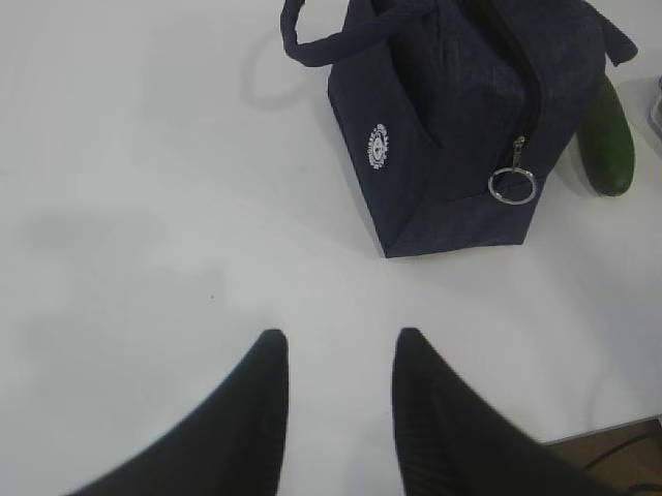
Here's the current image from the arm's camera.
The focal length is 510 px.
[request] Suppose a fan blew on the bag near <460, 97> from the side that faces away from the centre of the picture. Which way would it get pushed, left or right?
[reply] Left
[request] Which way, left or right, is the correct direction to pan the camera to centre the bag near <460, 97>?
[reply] Right
